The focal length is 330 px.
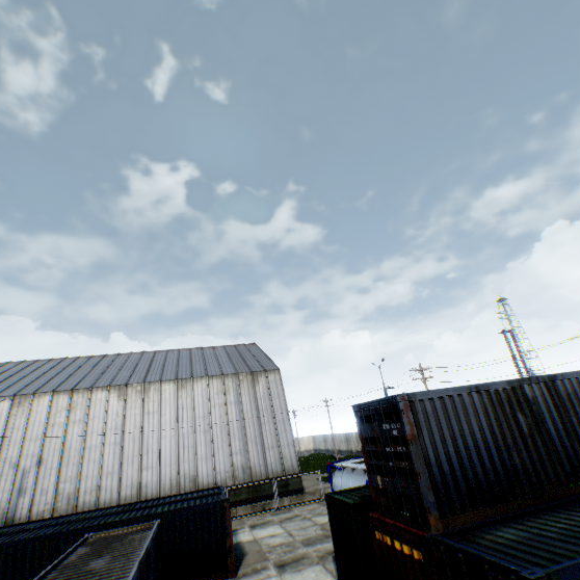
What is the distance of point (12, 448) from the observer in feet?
80.0

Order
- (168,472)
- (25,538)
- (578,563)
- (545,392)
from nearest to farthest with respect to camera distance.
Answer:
1. (578,563)
2. (545,392)
3. (25,538)
4. (168,472)

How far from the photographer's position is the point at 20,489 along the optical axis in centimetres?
2299

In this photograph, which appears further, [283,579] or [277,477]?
[277,477]

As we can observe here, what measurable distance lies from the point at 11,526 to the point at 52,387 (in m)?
14.7

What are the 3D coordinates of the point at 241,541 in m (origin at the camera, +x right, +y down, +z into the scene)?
(-2.82, 14.56, 18.42)

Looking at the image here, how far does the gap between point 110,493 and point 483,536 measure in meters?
26.7

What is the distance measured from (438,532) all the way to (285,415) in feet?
81.3

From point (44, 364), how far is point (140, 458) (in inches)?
752

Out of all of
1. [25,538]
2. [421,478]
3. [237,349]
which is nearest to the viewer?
[421,478]

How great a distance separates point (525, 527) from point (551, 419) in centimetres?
339

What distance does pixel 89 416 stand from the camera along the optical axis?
2699 centimetres

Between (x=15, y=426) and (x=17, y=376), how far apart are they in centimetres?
844

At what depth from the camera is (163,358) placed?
38283mm

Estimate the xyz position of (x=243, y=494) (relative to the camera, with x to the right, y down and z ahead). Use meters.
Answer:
(-3.81, 16.74, 26.17)

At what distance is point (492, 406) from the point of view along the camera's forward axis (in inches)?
353

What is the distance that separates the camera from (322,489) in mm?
25624

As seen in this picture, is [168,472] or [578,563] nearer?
[578,563]

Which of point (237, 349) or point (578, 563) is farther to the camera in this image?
point (237, 349)

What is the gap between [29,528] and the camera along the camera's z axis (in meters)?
14.4

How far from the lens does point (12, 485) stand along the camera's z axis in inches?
903

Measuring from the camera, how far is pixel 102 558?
893 centimetres

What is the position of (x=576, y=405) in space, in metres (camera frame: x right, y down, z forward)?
(8.14, 3.36, 9.68)
